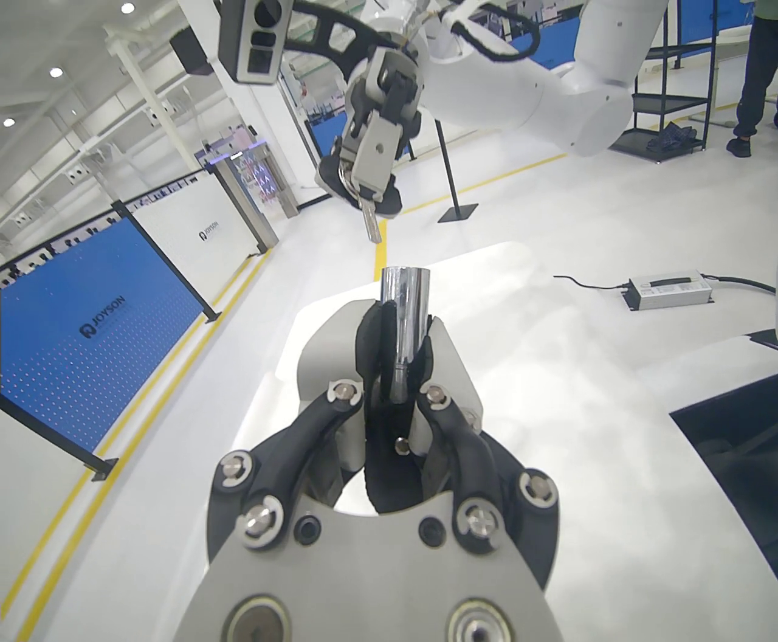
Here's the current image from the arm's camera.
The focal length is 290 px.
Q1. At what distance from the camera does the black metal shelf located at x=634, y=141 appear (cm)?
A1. 217.2 centimetres

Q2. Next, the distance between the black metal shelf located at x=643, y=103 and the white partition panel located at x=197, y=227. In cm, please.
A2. 392.6 centimetres

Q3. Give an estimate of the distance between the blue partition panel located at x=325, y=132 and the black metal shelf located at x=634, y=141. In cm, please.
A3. 405.8 centimetres

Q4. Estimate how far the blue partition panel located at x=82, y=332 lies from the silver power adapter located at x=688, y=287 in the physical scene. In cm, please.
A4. 311.2 centimetres

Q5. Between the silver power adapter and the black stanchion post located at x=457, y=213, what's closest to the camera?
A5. the silver power adapter

